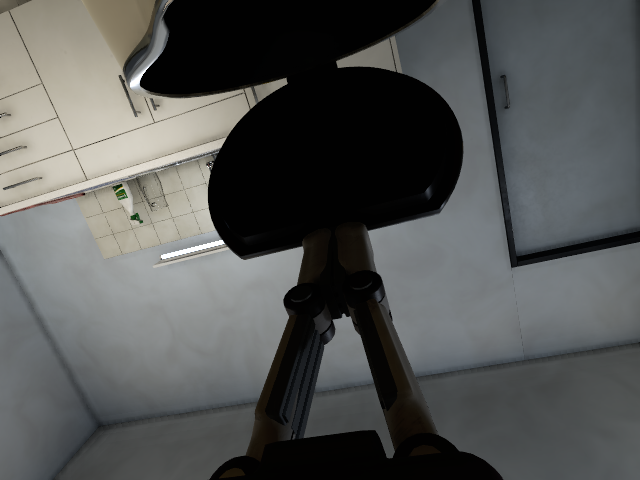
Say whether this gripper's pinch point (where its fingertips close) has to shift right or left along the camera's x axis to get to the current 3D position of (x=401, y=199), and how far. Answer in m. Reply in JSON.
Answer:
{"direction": "right", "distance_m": 0.024}

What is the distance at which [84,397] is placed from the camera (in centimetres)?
290.2

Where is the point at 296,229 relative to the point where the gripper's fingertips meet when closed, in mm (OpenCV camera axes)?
(-16, -13, 15)

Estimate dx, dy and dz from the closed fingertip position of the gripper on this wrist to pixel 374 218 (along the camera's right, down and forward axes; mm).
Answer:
(14, -17, 10)

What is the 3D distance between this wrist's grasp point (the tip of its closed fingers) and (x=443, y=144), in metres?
0.063

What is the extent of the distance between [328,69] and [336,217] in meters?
0.097

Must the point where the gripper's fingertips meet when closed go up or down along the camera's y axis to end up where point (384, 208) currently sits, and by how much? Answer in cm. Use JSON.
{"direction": "up", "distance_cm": 2.1}

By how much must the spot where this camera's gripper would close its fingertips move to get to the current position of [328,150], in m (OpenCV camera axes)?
(-0.003, -0.048, 0.027)

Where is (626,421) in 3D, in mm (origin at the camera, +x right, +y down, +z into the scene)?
(1512, 895, 1779)

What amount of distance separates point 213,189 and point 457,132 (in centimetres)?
10.9

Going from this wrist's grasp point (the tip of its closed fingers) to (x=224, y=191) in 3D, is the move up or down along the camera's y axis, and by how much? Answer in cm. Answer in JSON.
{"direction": "up", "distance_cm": 3.1}

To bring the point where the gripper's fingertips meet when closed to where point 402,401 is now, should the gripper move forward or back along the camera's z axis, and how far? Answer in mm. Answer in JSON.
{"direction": "back", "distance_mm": 58}

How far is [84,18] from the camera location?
1.462 meters

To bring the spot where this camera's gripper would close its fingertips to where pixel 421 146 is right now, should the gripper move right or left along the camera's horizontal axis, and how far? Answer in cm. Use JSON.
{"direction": "right", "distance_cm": 3.4}

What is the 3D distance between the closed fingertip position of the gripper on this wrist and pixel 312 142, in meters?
0.063

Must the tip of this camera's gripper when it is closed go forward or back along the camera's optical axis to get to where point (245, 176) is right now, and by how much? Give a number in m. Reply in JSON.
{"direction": "forward", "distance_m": 0.034}

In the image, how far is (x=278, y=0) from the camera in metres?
0.186

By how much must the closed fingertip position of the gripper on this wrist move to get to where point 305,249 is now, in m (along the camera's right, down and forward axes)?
(-0.012, -0.006, 0.002)

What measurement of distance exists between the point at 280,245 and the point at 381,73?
9.6 cm

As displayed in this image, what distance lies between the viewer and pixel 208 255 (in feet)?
7.805
